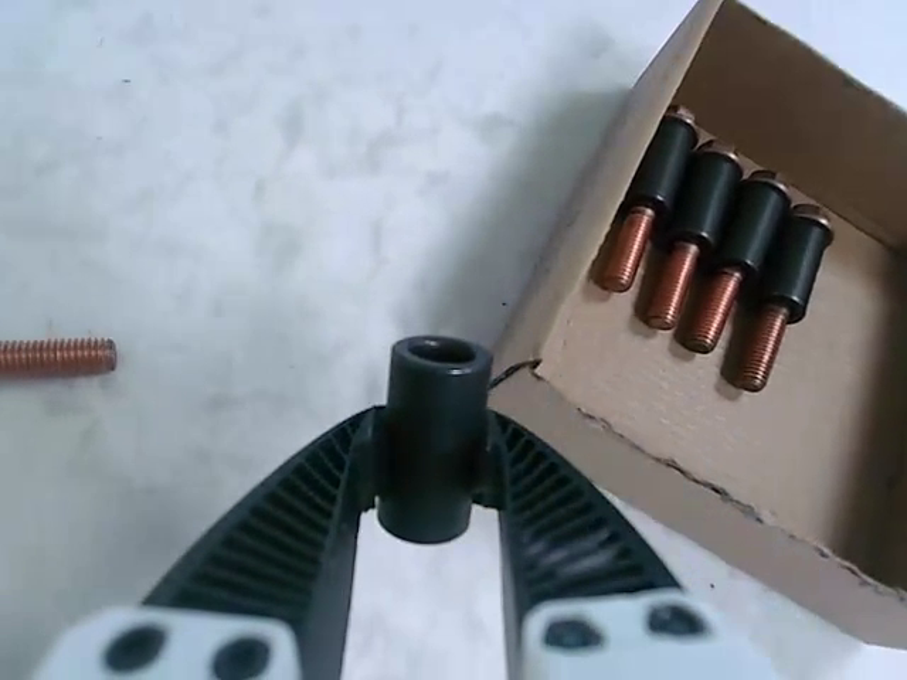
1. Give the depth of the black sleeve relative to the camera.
around 5 inches
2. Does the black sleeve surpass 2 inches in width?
no
